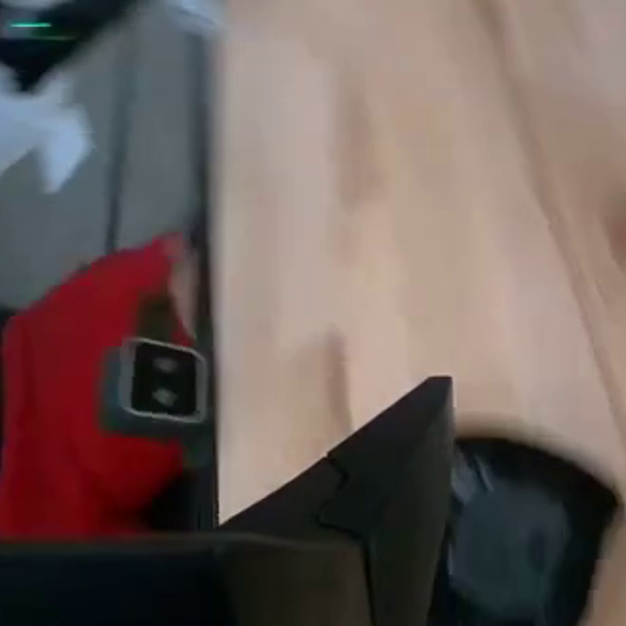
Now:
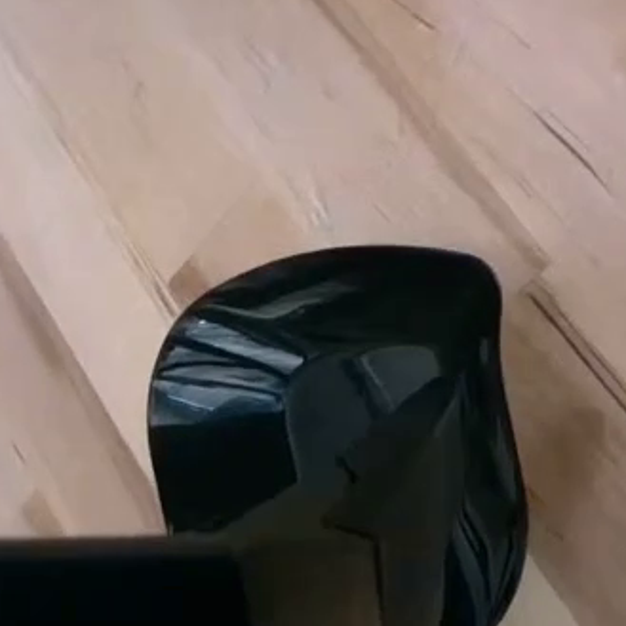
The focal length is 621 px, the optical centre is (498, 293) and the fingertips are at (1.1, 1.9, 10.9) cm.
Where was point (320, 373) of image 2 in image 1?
[488, 504]
